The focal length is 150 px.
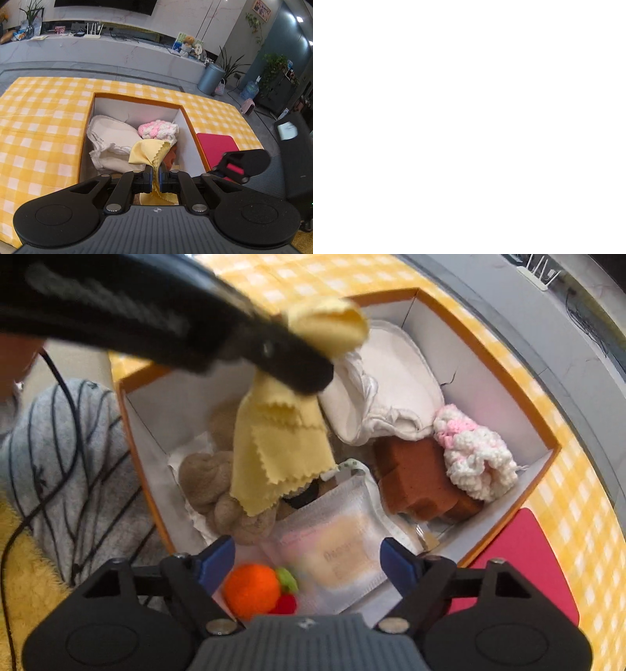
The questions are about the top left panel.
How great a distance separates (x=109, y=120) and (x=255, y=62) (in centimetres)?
290.7

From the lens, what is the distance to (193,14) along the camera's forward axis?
4.571 feet

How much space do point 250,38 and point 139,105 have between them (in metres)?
2.58

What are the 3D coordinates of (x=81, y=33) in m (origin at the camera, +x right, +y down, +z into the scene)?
(-0.876, -1.140, 1.257)

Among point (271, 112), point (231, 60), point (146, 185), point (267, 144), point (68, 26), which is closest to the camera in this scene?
point (146, 185)

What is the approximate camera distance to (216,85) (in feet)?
5.82

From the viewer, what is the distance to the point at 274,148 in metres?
1.62

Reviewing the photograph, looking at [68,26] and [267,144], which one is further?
[267,144]

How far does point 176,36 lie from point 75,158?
1936 mm

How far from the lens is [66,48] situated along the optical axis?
1239 millimetres

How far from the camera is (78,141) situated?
0.31m

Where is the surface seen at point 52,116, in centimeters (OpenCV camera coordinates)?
(-29.1, -4.0, 33.0)

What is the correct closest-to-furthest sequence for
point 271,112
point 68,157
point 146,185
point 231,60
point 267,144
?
point 146,185
point 68,157
point 267,144
point 231,60
point 271,112

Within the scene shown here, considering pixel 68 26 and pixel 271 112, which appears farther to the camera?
pixel 271 112

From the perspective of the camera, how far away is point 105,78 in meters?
1.33

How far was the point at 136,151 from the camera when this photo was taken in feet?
0.48

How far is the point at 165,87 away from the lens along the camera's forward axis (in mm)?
1576

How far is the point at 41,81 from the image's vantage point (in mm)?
407

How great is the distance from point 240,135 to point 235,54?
2084 mm

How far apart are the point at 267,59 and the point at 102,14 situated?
9.204ft

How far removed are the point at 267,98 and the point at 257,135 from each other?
1462mm

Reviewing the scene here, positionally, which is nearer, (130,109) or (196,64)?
(130,109)

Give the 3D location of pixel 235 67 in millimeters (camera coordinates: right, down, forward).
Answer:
(1219, -994, 1866)
